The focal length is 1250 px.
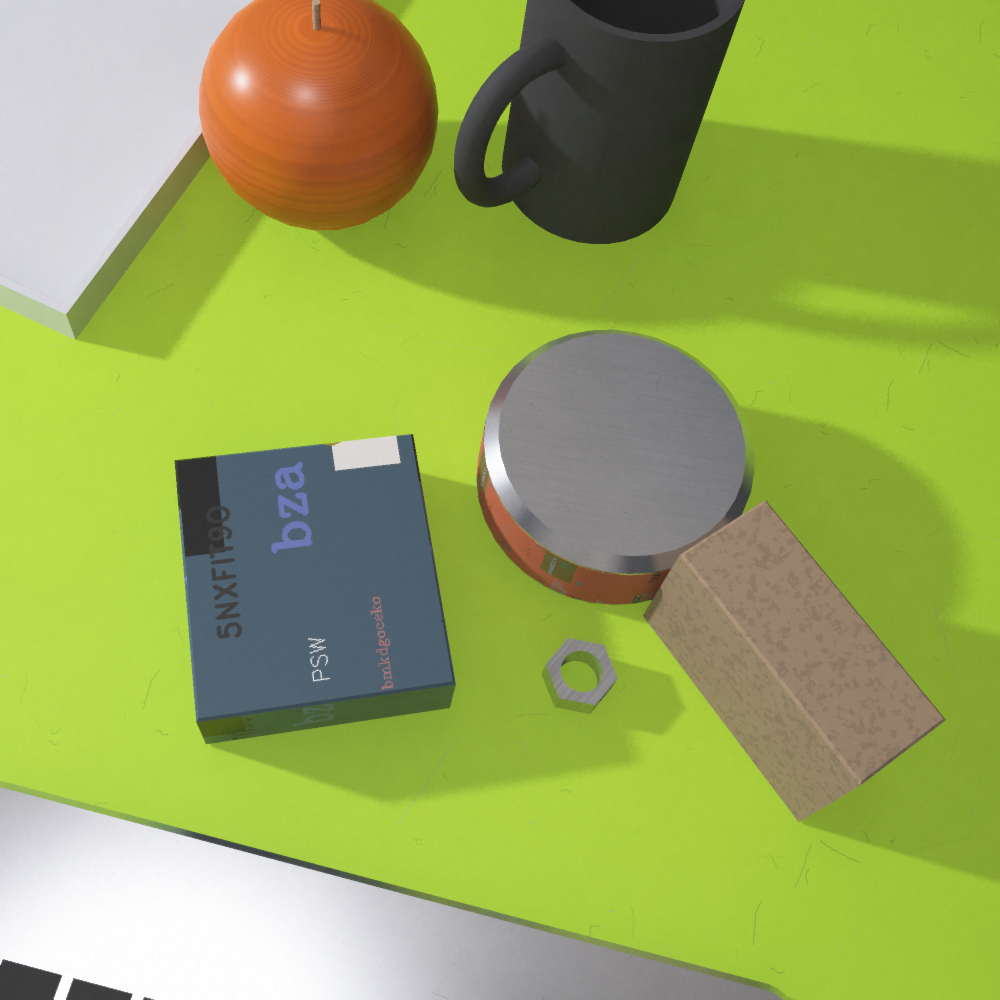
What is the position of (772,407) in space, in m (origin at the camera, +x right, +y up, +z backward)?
(0.095, 0.032, -0.437)

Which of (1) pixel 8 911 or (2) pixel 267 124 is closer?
(1) pixel 8 911

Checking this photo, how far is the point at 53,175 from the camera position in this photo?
1.453 ft

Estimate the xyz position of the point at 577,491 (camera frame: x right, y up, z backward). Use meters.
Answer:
(0.023, 0.003, -0.376)

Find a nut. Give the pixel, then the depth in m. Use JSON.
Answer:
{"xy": [588, 657], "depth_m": 0.385}

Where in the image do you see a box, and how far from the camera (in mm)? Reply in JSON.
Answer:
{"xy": [310, 588], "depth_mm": 363}

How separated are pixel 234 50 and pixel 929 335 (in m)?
0.26

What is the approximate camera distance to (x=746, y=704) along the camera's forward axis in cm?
36.5

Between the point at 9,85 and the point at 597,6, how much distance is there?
0.21 meters

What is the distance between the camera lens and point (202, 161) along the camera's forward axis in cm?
45.3

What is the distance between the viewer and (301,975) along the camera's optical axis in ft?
1.09

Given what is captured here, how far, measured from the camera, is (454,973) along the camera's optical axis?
1.105 feet

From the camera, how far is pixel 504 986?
1.105 feet

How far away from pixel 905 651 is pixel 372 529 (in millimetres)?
176

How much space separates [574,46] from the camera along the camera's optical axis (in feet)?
1.25

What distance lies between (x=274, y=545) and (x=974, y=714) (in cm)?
22.5

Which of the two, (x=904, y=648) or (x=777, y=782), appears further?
(x=904, y=648)

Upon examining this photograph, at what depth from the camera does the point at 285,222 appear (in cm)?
42.4

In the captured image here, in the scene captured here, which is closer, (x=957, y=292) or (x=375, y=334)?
(x=375, y=334)
